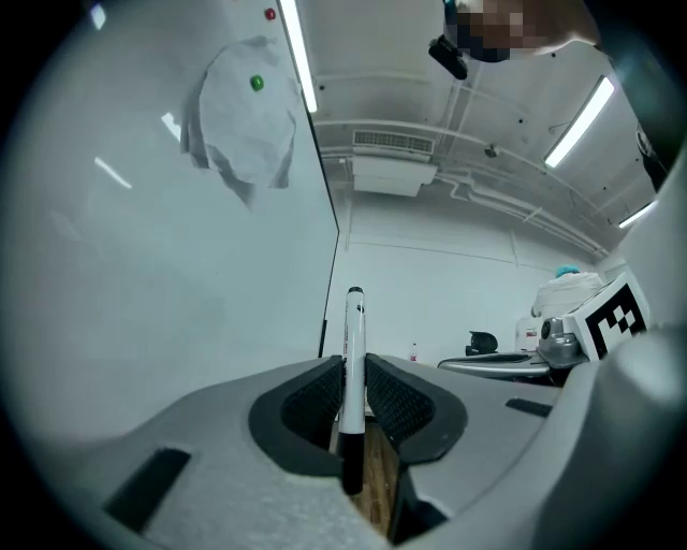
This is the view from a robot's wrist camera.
Query: Okay, the surface at (237, 310) versus the marker located at (354, 355): which one's closer to the camera?
Result: marker located at (354, 355)
Query: Okay, the surface at (315, 258) versus the surface at (443, 231): which one's closer to the camera?
Result: surface at (315, 258)
Query: Okay, the surface at (399, 259) versus the surface at (223, 164): which one's closer to the camera?
Result: surface at (223, 164)
Query: Okay, the surface at (394, 252) versus the surface at (371, 373): which one's closer to the camera?
Result: surface at (371, 373)
Query: Distance, the surface at (237, 310) to the marker located at (354, 355) in cm? Number only.
Result: 25.4
Query: Q: distance between the surface at (399, 259) and the surface at (315, 258) in cm? Number only.
Result: 162.7
Query: What's the distance between the surface at (371, 373) and the surface at (443, 231) in cm? Number only.
Result: 259.2
Query: how far away is the surface at (223, 164) from the surface at (394, 252)
[cm] Number only.
Result: 210.0
